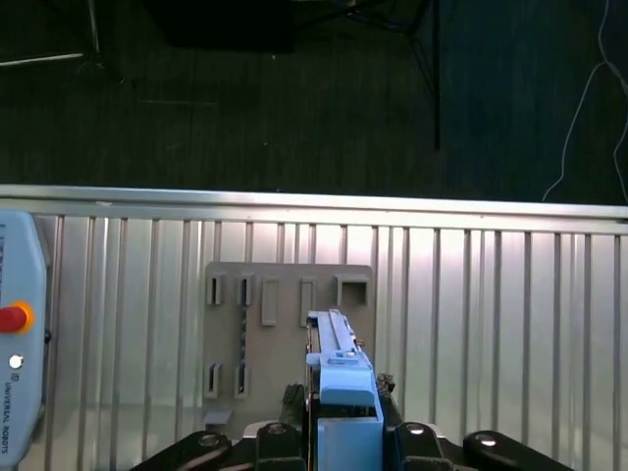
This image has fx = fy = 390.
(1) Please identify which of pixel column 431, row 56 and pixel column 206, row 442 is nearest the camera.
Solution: pixel column 206, row 442
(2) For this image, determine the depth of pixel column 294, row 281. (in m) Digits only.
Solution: 0.48
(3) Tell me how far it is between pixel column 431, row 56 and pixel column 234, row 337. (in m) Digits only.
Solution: 1.18
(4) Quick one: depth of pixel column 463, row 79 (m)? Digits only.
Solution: 1.33
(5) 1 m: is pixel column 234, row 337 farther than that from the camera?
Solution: No
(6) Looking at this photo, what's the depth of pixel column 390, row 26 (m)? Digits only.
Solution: 1.23
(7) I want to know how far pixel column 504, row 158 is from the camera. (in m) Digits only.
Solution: 1.32
